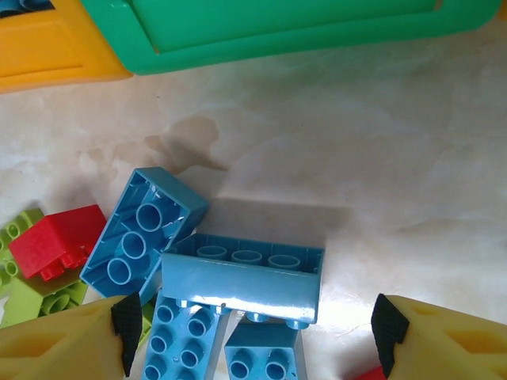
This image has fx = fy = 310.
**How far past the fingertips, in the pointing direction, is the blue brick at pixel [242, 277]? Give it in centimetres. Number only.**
2.4

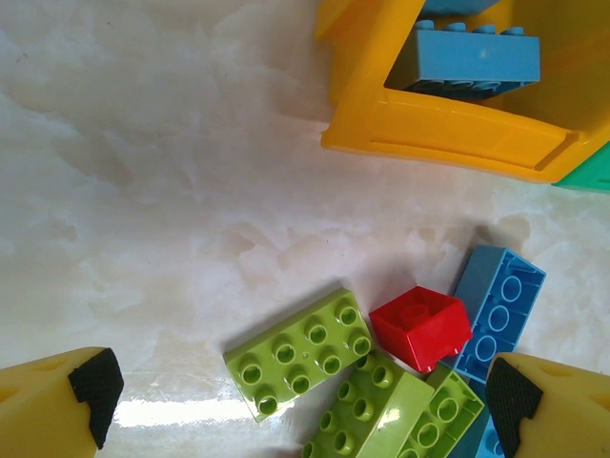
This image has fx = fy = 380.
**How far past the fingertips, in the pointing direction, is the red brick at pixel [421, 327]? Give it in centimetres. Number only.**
5.5

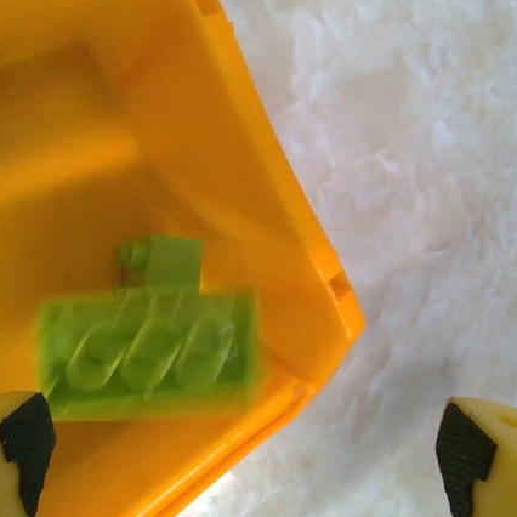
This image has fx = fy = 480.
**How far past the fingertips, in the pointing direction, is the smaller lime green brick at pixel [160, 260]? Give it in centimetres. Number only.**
7.5

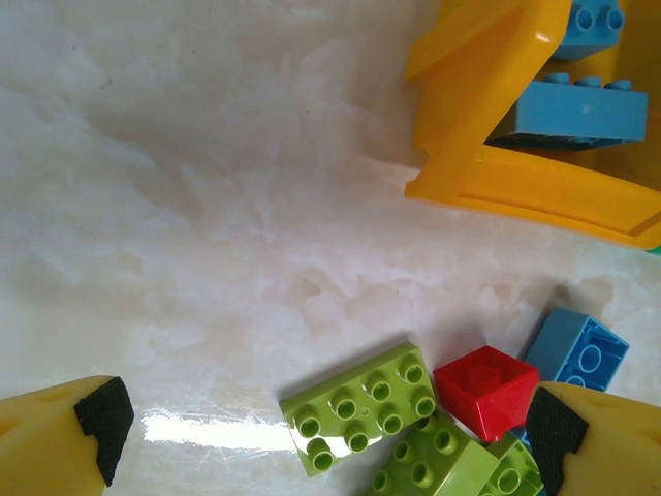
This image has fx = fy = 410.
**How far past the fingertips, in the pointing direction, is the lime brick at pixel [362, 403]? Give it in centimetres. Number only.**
5.4

